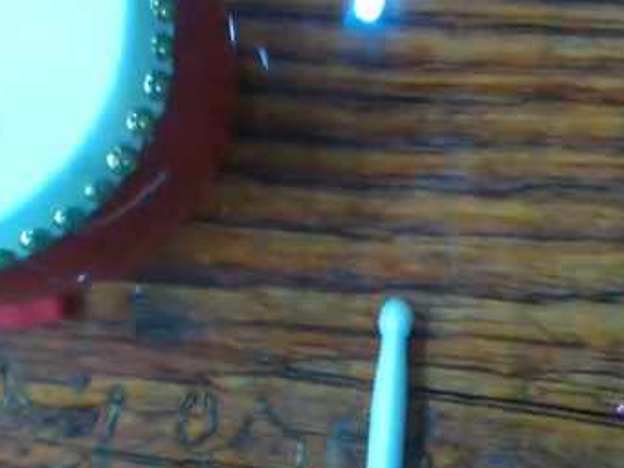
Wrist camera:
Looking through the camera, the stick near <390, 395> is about 0.360 m away.
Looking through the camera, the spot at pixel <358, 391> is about 0.370 m away.
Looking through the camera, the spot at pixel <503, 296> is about 0.366 m away.
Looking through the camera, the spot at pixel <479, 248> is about 0.369 m away.
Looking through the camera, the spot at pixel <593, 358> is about 0.360 m away.
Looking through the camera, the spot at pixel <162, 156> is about 0.296 m away.
